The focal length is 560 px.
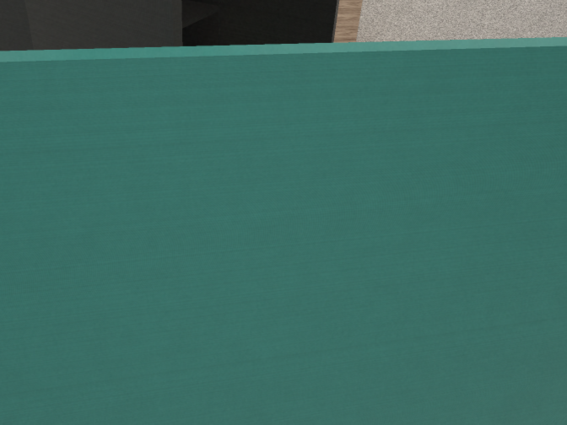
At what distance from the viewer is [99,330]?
1.606 ft

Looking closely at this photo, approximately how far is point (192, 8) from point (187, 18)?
60 millimetres

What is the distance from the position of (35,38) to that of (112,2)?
15.5 cm

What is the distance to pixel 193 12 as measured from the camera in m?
1.02

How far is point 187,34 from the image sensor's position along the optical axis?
1.13 m

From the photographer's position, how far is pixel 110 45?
1.978 ft

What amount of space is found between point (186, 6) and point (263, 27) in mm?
153

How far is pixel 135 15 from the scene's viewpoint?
565 mm

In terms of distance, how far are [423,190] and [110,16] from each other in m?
0.37

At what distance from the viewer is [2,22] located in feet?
2.26

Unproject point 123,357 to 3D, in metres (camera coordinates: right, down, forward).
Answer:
(-0.150, 0.136, 0.517)

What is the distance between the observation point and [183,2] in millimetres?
1070

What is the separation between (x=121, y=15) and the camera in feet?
1.89

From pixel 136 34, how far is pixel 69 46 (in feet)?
0.38

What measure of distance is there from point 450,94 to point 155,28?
0.979 ft

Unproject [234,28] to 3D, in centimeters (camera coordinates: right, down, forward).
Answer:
(-9.6, -35.9, 108.5)

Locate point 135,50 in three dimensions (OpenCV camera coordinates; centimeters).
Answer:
(-10.0, -11.0, 37.2)

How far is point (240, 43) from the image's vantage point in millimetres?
1097
